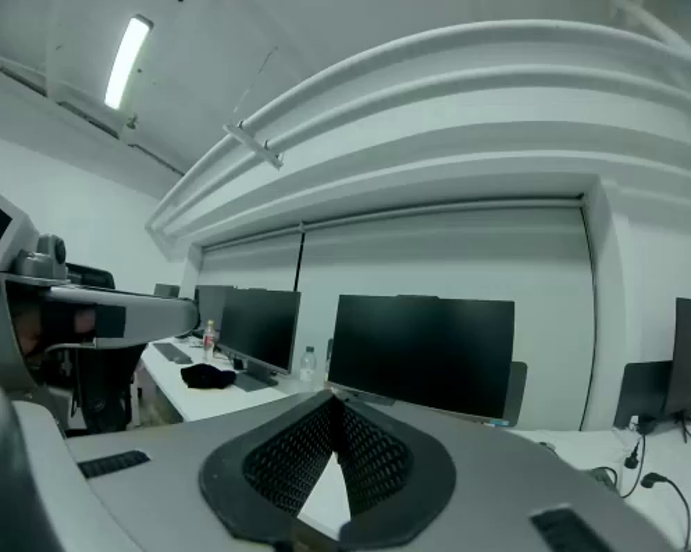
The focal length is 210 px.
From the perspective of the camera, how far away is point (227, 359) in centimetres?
110.1

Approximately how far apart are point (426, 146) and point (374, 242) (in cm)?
60.1

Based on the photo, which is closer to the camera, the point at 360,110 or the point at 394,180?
the point at 360,110

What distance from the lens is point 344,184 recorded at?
1199mm

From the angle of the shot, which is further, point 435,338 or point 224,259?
point 224,259

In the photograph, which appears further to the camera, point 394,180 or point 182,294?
point 182,294

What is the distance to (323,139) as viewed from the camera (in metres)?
1.233

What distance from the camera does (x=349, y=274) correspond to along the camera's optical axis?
4.213 ft

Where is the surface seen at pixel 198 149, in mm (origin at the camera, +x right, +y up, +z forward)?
(-2055, 1822, 2347)

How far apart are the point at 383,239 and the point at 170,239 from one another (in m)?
3.126

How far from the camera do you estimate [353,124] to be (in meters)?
1.134

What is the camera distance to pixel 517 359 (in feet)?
2.507

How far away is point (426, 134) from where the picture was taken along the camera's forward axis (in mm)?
902

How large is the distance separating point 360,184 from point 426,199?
1.214 ft

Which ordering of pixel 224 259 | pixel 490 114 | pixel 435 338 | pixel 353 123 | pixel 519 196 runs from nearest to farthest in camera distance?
pixel 435 338 → pixel 490 114 → pixel 519 196 → pixel 353 123 → pixel 224 259

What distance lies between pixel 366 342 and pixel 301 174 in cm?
115.9

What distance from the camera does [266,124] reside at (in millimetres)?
906

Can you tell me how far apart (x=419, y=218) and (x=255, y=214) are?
1240 millimetres

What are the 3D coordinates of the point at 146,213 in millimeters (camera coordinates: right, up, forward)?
(-2820, 933, 2244)

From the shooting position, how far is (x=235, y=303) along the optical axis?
0.970m

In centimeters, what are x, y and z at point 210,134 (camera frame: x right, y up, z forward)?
(-169.1, 183.7, 211.3)

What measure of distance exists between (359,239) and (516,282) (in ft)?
2.926

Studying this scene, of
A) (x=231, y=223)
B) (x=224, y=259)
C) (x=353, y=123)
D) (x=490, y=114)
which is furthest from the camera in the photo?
(x=224, y=259)
